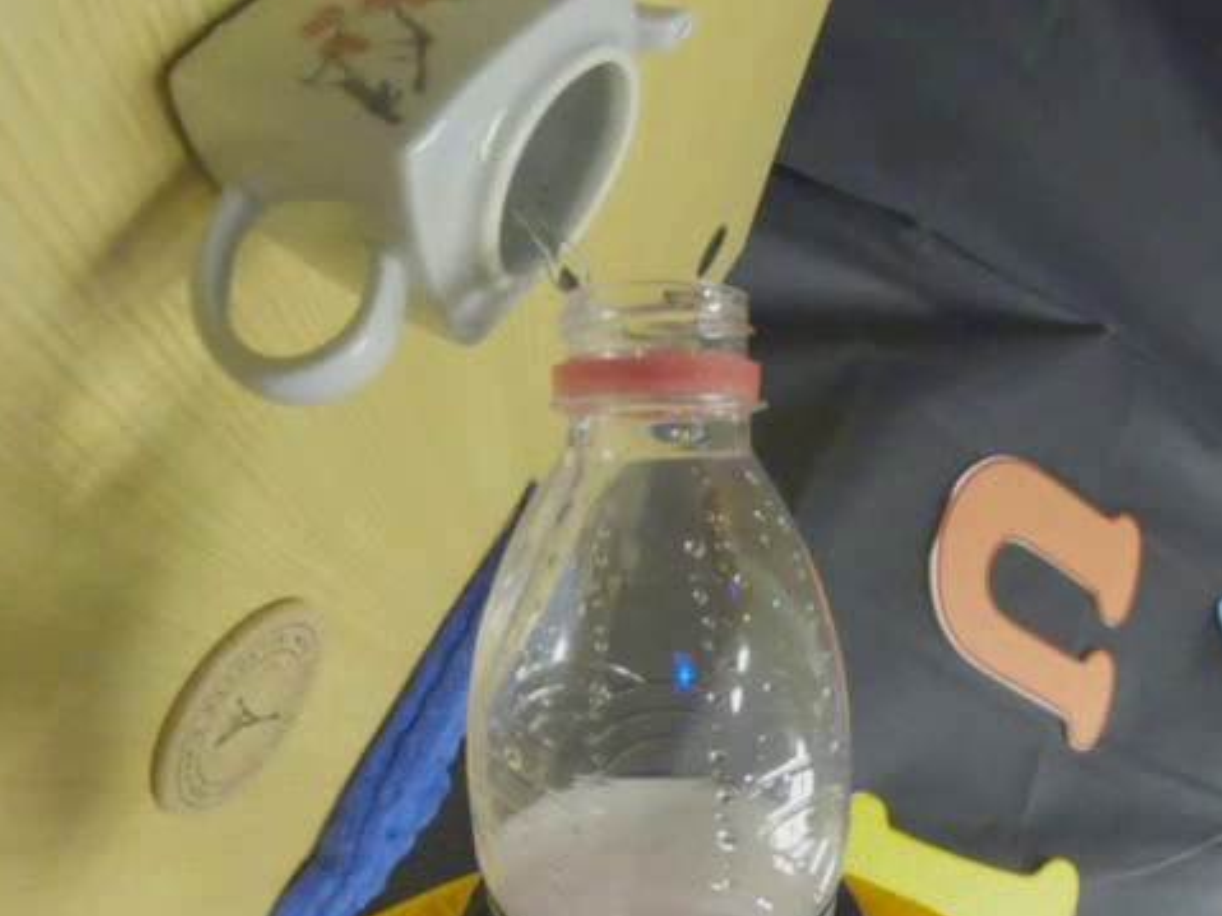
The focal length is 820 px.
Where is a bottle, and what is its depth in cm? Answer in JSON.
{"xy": [654, 695], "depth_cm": 10.3}
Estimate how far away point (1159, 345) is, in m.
1.109
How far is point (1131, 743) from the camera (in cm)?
84.2
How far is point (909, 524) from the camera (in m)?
0.873
